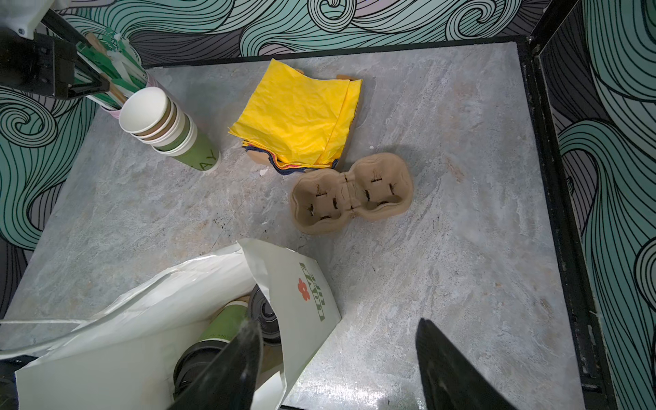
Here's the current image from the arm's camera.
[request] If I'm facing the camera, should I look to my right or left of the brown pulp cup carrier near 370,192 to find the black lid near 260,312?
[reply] right
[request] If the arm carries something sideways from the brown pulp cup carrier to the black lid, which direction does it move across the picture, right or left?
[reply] left
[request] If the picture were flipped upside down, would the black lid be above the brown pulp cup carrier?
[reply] yes
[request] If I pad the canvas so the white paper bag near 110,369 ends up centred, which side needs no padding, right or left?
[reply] right
